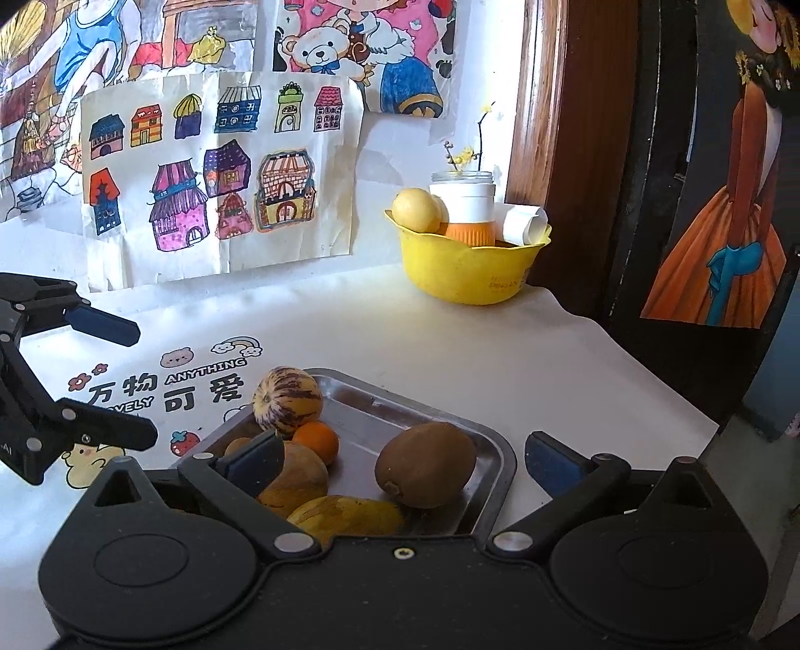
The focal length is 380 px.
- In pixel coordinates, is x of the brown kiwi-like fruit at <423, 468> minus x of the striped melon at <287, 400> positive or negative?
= positive
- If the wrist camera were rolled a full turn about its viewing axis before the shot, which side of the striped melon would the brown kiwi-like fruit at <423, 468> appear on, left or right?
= right
